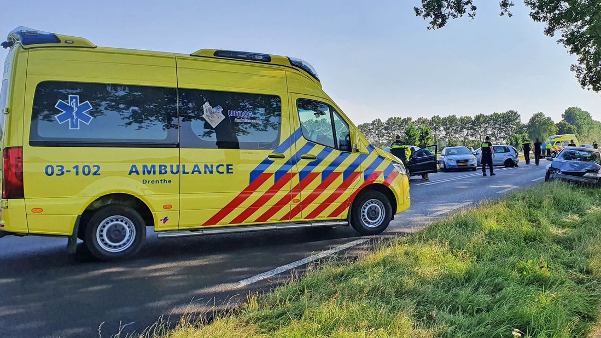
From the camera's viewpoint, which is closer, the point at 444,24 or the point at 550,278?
the point at 550,278

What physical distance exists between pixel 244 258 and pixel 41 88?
10.1ft

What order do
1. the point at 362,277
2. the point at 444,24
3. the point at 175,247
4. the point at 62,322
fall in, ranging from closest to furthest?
the point at 62,322
the point at 362,277
the point at 175,247
the point at 444,24

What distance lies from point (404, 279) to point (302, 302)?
3.57ft

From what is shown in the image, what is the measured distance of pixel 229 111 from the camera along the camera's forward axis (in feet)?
18.2

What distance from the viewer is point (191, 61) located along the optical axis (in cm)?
538

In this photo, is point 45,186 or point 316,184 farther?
point 316,184

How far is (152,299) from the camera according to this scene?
12.5 feet

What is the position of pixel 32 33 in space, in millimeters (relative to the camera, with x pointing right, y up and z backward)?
(-3113, 1569, -4777)

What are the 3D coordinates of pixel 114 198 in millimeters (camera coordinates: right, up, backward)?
(-2266, -360, -5009)

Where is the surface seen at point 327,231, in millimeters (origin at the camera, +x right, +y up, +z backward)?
(454, -1057, -6960)

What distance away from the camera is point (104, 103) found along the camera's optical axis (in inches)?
194

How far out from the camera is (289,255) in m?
5.39

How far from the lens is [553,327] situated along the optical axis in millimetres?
3070

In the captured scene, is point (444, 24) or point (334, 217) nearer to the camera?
point (334, 217)

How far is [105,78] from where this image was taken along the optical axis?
492 cm

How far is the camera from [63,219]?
473 centimetres

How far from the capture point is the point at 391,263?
14.4 feet

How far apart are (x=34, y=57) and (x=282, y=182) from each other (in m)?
3.32

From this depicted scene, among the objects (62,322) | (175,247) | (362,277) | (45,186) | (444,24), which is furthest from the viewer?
(444,24)

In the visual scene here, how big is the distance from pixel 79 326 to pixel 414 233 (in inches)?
177

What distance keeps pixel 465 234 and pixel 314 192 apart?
2169 millimetres

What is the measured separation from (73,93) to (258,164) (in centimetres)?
239
